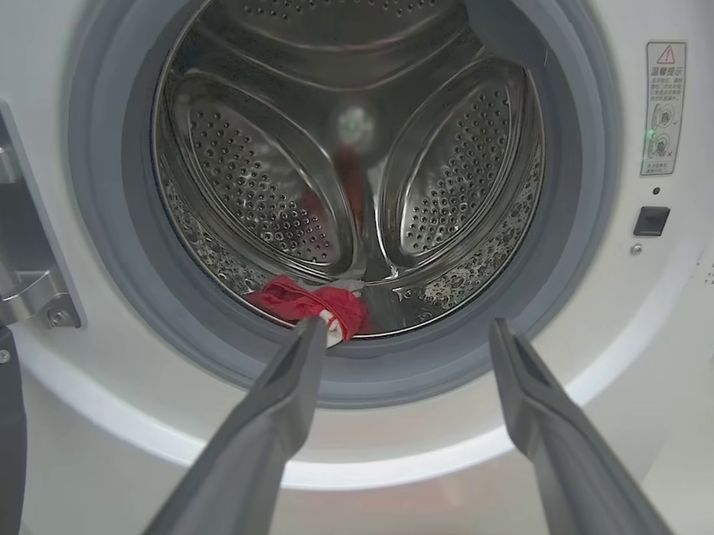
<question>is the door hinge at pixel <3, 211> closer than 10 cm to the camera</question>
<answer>No.</answer>
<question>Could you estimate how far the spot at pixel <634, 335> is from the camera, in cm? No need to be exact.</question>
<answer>28 cm.</answer>
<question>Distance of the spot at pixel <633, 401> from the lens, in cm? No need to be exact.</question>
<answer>30 cm.</answer>
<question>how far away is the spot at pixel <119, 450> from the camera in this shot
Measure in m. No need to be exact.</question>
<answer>0.30 m.</answer>
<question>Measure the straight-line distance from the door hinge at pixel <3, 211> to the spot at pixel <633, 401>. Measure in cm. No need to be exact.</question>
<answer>43 cm.</answer>
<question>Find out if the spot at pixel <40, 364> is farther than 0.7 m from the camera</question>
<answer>No.</answer>
